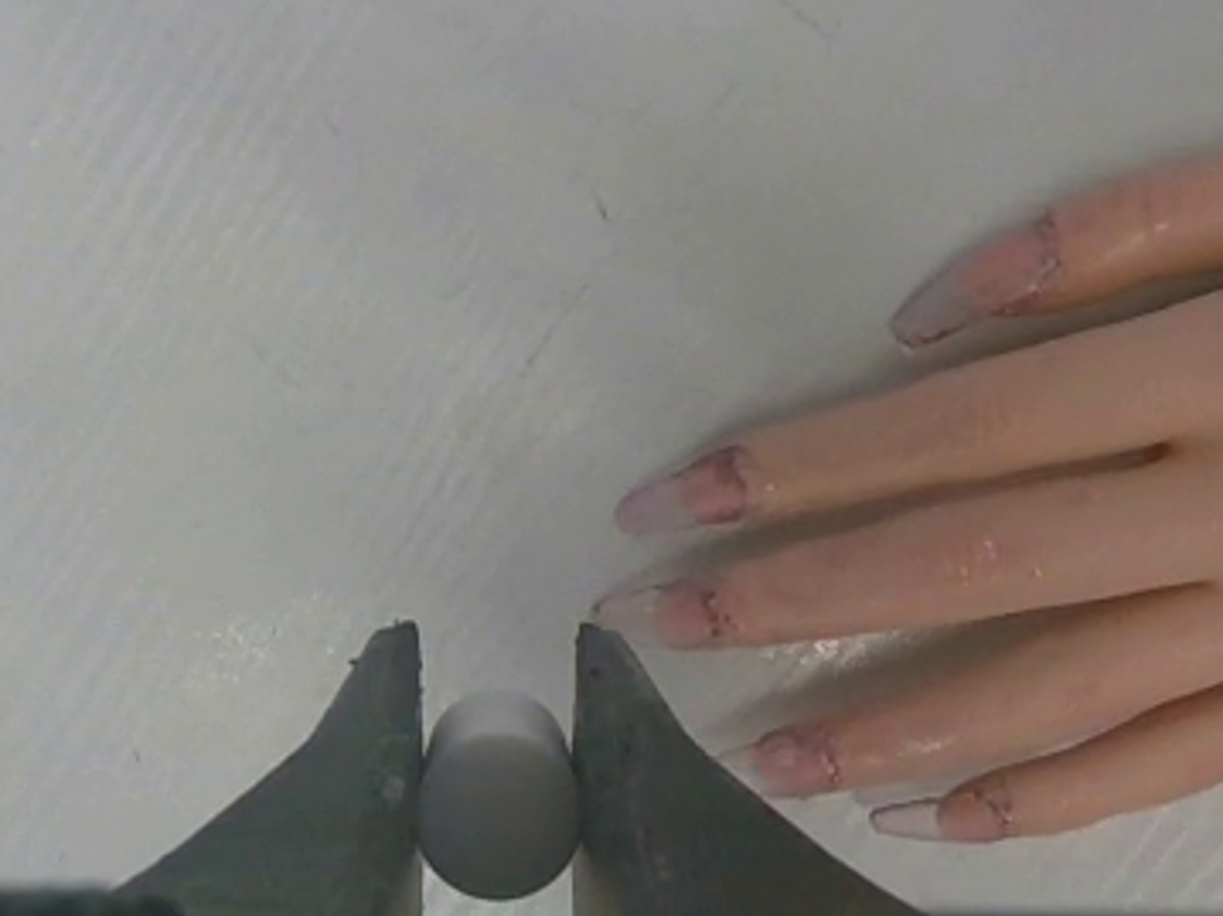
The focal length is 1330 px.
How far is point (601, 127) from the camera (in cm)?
21.2
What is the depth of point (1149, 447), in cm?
18.3
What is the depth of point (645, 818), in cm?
9.2
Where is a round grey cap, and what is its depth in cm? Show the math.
Position in the image: (505, 801)
Edge pixels: (499, 696), (499, 900)
Apparent span = 900 - 696 = 204 px
Physical span ~ 1.9 cm
Depth = focal length * physical span / apparent span = 1330 * 1.9 / 204 = 12.4 cm
